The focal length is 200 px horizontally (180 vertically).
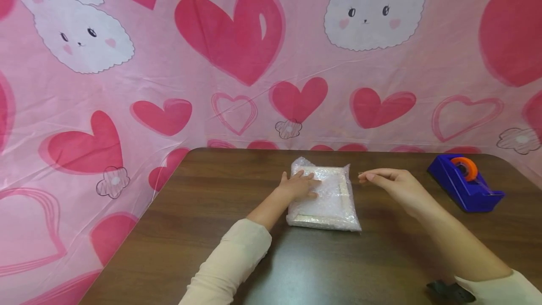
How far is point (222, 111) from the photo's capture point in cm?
62.2

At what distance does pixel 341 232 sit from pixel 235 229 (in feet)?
0.81

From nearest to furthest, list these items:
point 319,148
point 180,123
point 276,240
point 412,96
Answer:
1. point 276,240
2. point 412,96
3. point 180,123
4. point 319,148

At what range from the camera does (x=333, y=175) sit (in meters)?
0.55

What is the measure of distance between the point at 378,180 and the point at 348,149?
0.31 m

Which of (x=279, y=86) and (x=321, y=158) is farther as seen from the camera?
(x=321, y=158)

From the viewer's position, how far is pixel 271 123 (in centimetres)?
61.4

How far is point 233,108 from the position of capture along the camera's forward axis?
60.7 centimetres

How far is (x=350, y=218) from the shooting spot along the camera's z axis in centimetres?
42.9

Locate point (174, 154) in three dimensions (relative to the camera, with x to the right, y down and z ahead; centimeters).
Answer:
(-36.3, 1.0, 72.9)

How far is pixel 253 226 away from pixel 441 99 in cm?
56.6

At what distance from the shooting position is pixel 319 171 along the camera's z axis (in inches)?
22.05

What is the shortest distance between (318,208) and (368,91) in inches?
13.76

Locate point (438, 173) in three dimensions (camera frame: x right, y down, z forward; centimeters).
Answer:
(44.3, 6.4, 52.2)

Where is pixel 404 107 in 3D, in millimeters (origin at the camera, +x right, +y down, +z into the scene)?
(346, -127, 511)

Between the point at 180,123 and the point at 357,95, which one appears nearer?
the point at 357,95

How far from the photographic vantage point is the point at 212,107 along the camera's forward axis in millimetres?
616

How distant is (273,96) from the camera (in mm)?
542

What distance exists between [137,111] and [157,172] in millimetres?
220

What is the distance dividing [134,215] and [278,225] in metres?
0.39

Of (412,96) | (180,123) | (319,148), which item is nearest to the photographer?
(412,96)

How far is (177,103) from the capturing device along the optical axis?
0.55 metres
